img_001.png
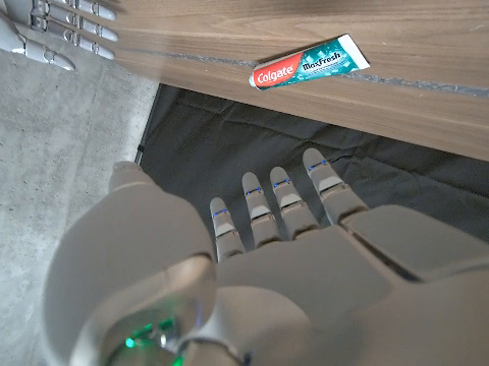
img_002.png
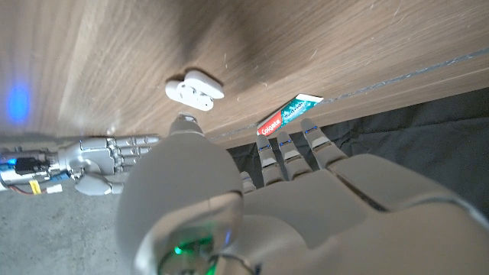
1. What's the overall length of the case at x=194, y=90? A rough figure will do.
3 inches.
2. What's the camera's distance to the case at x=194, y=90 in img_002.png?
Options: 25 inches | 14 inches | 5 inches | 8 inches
8 inches
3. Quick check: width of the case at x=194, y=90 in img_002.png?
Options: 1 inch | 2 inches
2 inches
